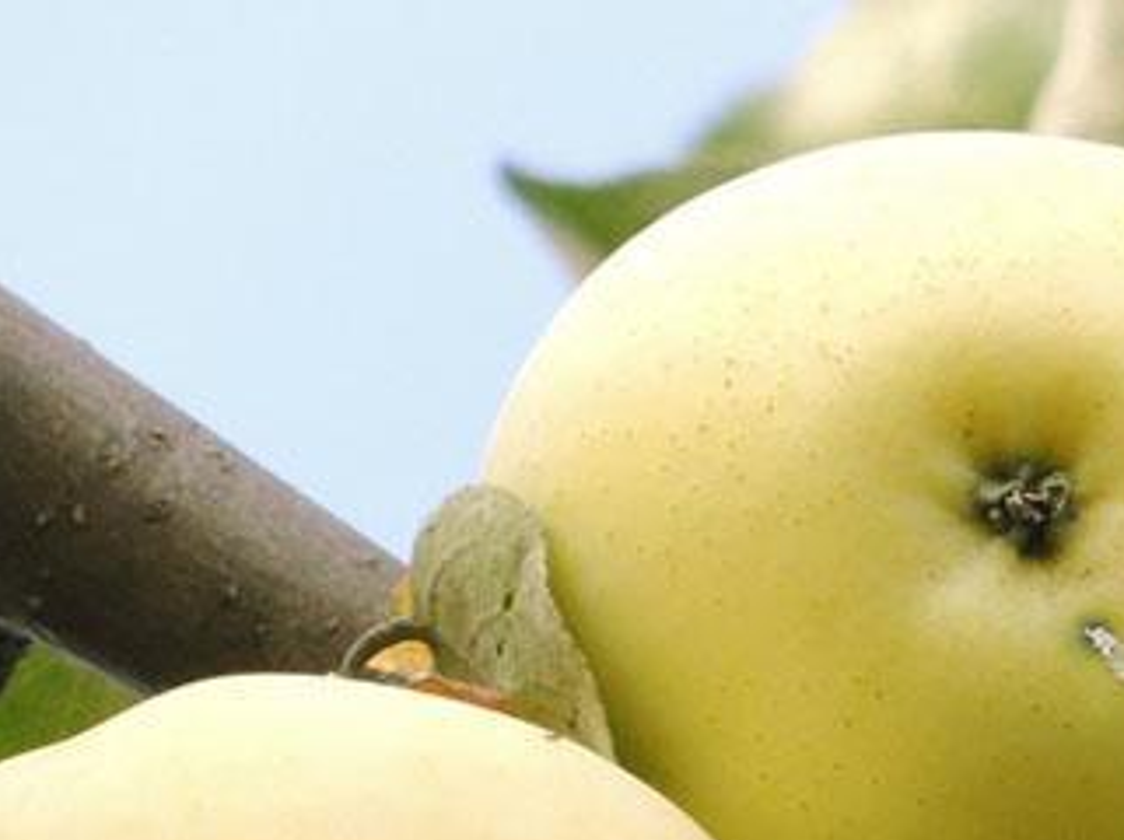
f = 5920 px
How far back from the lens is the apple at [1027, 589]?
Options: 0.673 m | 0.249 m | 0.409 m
0.409 m
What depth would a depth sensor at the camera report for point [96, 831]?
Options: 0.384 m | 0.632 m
0.384 m
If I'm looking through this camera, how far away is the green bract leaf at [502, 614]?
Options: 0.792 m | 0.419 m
0.419 m
